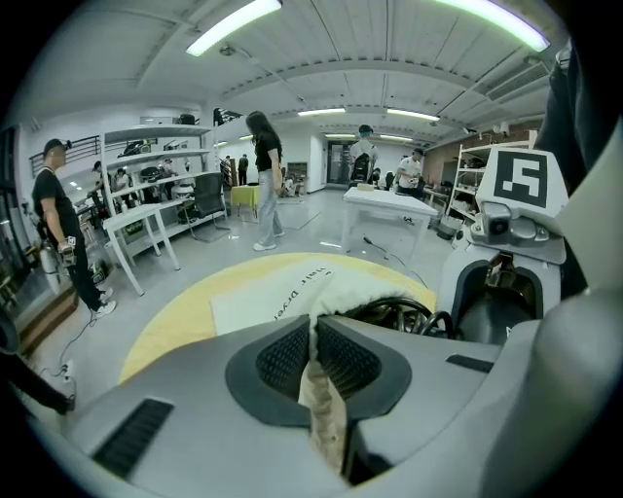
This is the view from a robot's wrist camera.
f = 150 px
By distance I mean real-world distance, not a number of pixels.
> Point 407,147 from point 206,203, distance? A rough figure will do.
743 cm
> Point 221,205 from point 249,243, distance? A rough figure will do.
85 cm
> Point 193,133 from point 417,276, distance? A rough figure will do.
439 cm
